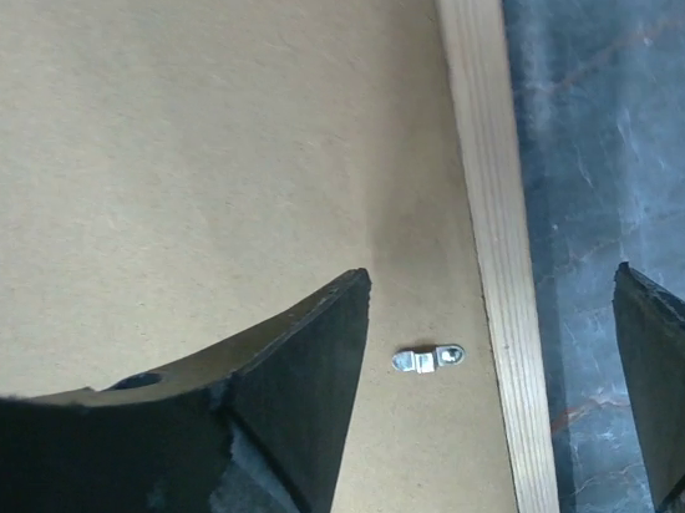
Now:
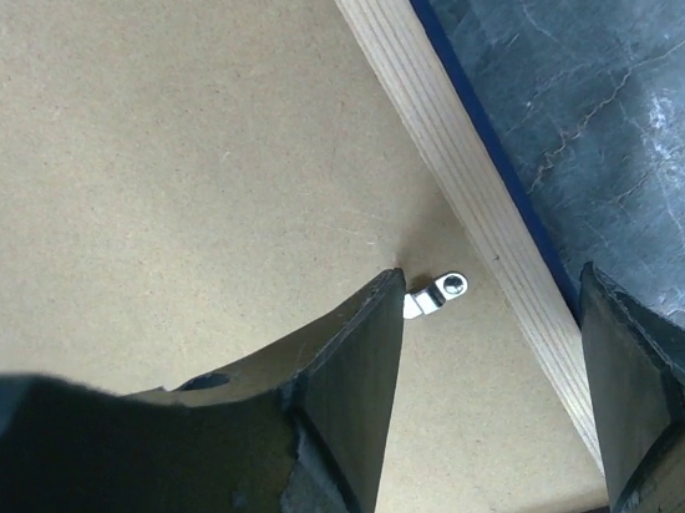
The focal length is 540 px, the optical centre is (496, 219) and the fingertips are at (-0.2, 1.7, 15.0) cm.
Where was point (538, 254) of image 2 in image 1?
[539, 341]
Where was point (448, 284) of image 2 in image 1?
[446, 354]
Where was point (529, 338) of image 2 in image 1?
[506, 408]
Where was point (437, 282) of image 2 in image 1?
[437, 349]
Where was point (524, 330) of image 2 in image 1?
[502, 401]
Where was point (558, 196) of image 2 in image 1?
[552, 300]
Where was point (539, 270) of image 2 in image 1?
[534, 354]
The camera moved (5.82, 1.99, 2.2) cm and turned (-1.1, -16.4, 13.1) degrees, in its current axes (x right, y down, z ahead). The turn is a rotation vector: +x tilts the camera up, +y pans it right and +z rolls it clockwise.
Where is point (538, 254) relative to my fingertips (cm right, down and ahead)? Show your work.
Same point in image 1: (539, 341)
Lens distortion: small
With the camera's turn undone = (539, 341) rotated by (1.1, 16.4, -13.1) degrees = (729, 307)
Shift in x = 729 - 538 = 191 px
Pixels from centre = 729 - 496 = 233 px
Depth = (focal length * move right - pixels from centre * move ahead) / shift = (540 * 5.82 - 233 * 2.2) / 191 = (3142.8 - 512.6) / 191 = 2630.2 / 191 = 13.8 cm
Right of the camera = (x - centre x) * depth / focal length = (538 - 496) * 13.8 / 540 = 1.1 cm
Down from the camera = (y - centre y) * depth / focal length = (254 - 219) * 13.8 / 540 = 0.9 cm
Offset = (right, down, depth) - fingertips = (1.1, 0.9, 13.8) - (-0.2, 1.7, 15.0) = (1.3, -0.8, -1.2) cm
Between the fingers? maybe
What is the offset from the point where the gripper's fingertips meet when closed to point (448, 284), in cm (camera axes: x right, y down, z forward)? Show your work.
Same point in image 1: (446, 354)
Lens distortion: small
With the camera's turn undone = (446, 354) rotated by (1.1, 16.4, -13.1) degrees = (632, 336)
Shift in x = 632 - 448 = 184 px
Pixels from centre = 632 - 496 = 136 px
Depth = (focal length * move right - pixels from centre * move ahead) / shift = (540 * 5.82 - 136 * 2.2) / 184 = (3142.8 - 299.2) / 184 = 2843.6 / 184 = 15.5 cm
Right of the camera = (x - centre x) * depth / focal length = (448 - 496) * 15.5 / 540 = -1.4 cm
Down from the camera = (y - centre y) * depth / focal length = (284 - 219) * 15.5 / 540 = 1.9 cm
Offset = (right, down, depth) - fingertips = (-1.4, 1.9, 15.5) - (-0.2, 1.7, 15.0) = (-1.2, 0.2, 0.5) cm
Between the fingers? yes
